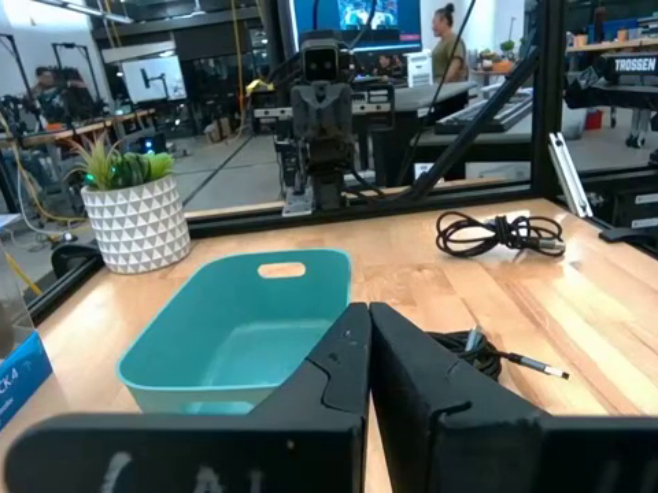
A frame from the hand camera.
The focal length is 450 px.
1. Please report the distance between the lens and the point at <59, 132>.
Looks like 474 cm.
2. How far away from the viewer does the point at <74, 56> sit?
It's 515 cm away.
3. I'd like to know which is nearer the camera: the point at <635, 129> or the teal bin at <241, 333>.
Closer: the teal bin at <241, 333>
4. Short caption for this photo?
Robot workbench in a busy lab
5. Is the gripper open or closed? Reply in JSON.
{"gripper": "closed"}
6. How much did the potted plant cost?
The photo can't show what the plant cost.
